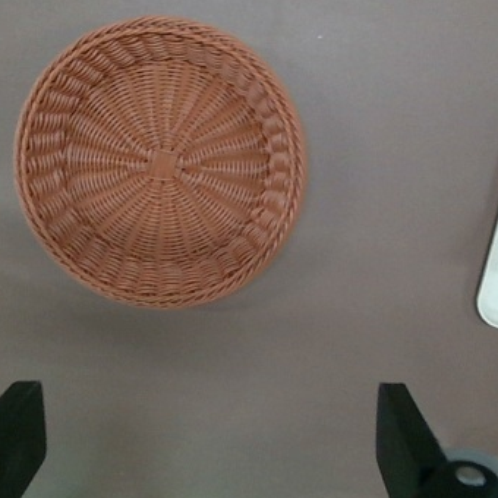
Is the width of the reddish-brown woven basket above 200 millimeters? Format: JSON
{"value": true}

